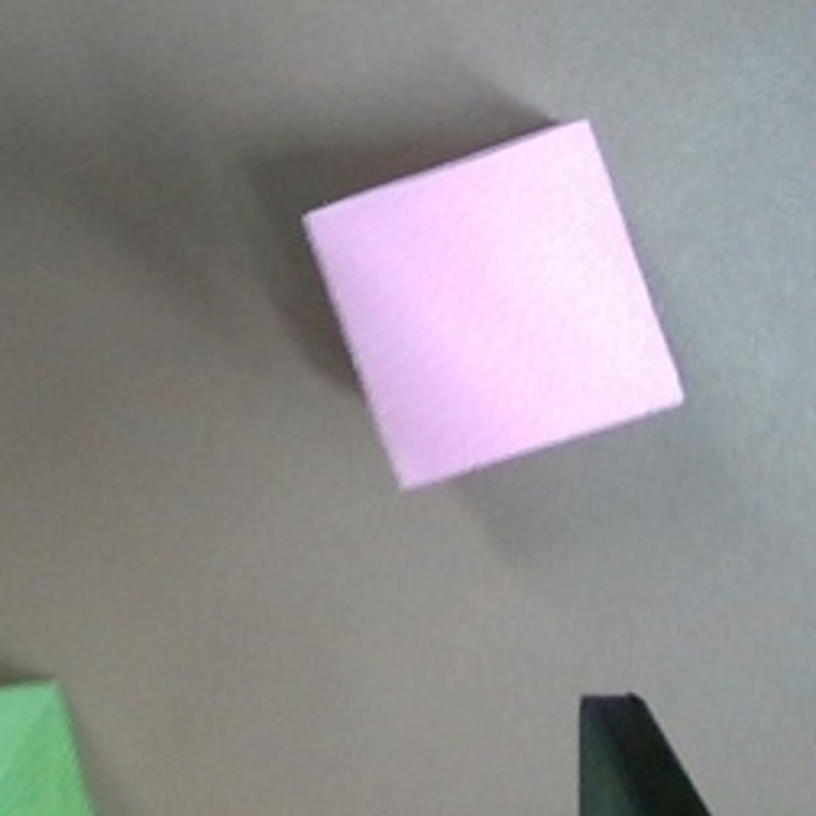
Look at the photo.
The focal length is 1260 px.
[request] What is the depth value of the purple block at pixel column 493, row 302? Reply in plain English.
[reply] Measured from the camera, the purple block at pixel column 493, row 302 is 24.1 centimeters away.
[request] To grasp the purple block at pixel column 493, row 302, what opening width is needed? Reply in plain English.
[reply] The estimated width of the purple block at pixel column 493, row 302 is 5.6 centimeters.
